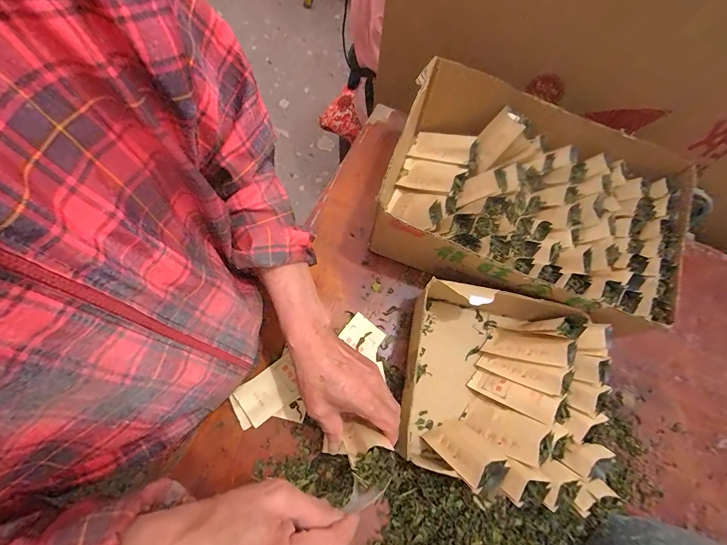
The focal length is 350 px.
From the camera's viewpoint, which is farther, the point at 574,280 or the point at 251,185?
the point at 574,280

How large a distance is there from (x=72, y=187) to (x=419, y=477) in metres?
0.427

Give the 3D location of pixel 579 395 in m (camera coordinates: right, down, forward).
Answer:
(0.250, 0.142, 0.406)

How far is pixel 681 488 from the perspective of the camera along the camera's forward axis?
17.75 inches

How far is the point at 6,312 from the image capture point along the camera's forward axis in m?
0.174

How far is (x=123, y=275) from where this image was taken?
0.732ft

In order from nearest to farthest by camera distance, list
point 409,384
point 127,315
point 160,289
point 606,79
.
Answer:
point 127,315 → point 160,289 → point 409,384 → point 606,79

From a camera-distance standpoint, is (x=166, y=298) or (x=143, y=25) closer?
(x=143, y=25)

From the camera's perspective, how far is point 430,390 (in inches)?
18.59

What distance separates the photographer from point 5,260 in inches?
6.48

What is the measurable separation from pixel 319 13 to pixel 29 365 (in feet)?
7.125

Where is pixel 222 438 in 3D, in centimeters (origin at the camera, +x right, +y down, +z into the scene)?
(-18.0, 21.1, 44.8)

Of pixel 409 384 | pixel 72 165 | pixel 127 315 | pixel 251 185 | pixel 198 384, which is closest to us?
pixel 72 165

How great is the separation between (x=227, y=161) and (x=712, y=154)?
66.5 centimetres

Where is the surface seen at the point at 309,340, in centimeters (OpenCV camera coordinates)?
(-5.6, 7.1, 36.5)

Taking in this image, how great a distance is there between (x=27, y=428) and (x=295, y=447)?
0.292 m

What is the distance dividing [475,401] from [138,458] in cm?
38.9

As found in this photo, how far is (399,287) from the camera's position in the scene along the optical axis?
0.524m

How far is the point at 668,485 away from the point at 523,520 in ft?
0.695

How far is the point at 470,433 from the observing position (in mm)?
415

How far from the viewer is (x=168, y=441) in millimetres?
349

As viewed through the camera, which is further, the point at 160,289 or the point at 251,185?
the point at 251,185

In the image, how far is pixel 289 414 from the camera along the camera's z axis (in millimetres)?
452
